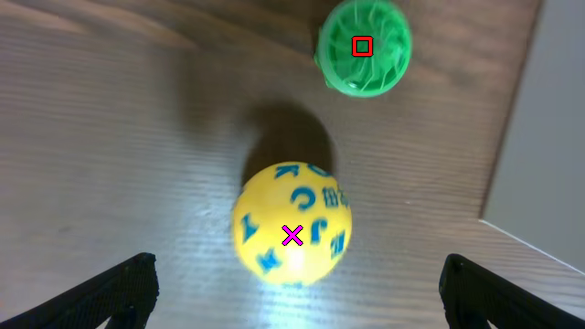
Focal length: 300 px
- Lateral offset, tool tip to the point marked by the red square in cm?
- right by 3.7cm
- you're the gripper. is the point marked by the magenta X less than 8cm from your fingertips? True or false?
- true
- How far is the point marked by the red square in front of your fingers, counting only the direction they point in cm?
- 9.6cm
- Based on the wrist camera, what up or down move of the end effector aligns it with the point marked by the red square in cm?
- up by 6.0cm
